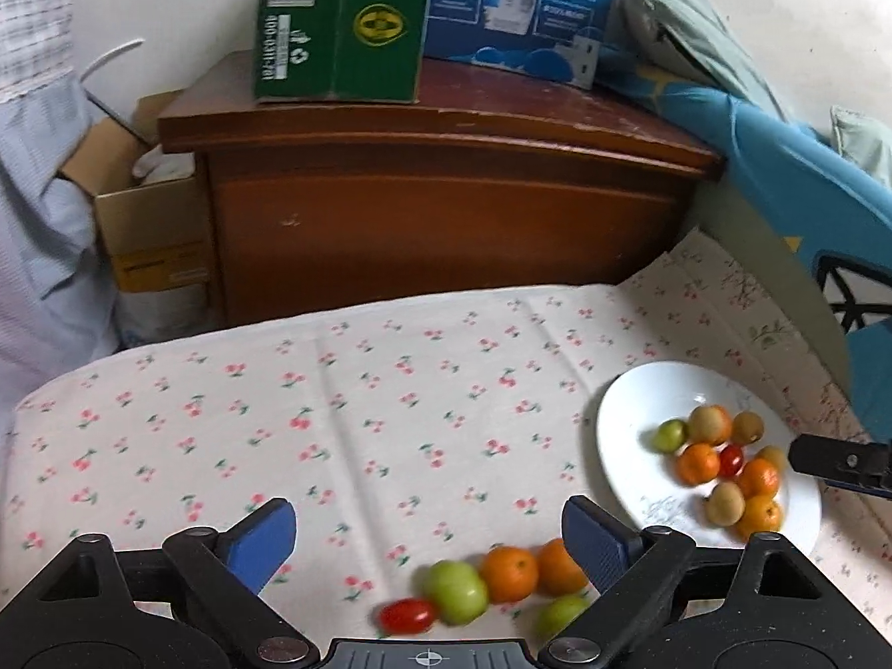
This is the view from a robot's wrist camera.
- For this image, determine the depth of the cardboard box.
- 460 mm.
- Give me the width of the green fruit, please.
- 27 mm.
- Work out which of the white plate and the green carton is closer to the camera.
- The green carton.
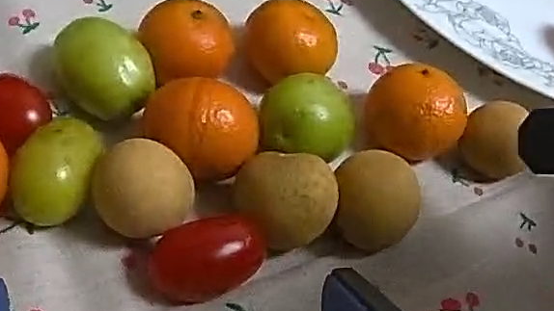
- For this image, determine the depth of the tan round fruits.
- 180 mm.
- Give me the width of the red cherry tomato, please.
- 20 mm.
